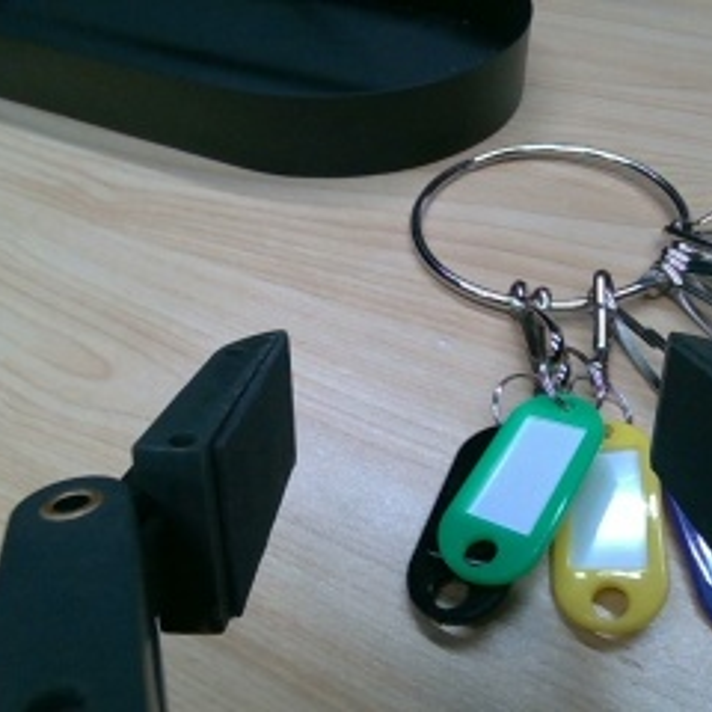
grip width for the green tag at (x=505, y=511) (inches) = 0.8
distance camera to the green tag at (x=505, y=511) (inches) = 4.9
